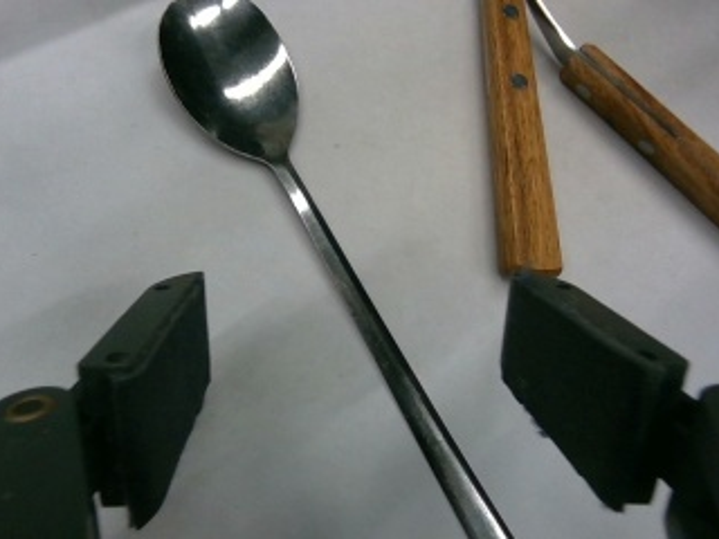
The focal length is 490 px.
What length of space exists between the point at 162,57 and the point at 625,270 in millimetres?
148

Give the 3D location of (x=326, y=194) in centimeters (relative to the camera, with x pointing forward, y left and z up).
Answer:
(13.9, 1.0, 2.1)

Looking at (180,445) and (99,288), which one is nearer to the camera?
(180,445)

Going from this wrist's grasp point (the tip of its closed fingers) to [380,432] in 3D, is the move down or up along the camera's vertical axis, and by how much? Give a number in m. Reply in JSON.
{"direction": "down", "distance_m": 0.033}

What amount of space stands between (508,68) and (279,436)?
12.7 cm

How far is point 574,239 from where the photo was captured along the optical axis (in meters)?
0.154

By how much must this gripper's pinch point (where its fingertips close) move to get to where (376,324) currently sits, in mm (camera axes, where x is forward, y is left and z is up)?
(17, -4, -7)

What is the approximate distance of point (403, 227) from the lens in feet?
0.465

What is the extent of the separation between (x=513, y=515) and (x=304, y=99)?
0.419 feet

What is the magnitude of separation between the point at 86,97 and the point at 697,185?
18.4 cm

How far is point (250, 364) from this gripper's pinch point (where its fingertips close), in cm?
3.3

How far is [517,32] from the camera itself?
0.159 m

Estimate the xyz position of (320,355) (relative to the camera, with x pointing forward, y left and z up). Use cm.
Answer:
(12.6, 1.0, -2.2)

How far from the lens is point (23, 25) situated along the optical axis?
132 millimetres

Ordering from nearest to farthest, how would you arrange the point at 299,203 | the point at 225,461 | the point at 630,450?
1. the point at 630,450
2. the point at 225,461
3. the point at 299,203

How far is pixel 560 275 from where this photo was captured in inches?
5.48

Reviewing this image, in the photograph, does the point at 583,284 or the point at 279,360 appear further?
the point at 583,284

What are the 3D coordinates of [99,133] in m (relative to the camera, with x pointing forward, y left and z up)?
(0.129, 0.072, 0.038)

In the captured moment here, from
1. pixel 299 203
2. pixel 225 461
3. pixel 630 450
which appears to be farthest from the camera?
pixel 299 203

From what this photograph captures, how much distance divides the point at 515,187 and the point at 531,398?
69mm

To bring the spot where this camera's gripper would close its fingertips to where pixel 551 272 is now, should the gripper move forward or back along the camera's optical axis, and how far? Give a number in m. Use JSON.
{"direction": "forward", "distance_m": 0.023}

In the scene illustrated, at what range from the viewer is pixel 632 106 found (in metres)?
0.158

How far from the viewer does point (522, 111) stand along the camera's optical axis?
149 mm

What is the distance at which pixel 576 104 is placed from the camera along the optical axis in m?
0.170

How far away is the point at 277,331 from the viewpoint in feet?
0.410

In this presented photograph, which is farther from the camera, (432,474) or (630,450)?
(432,474)
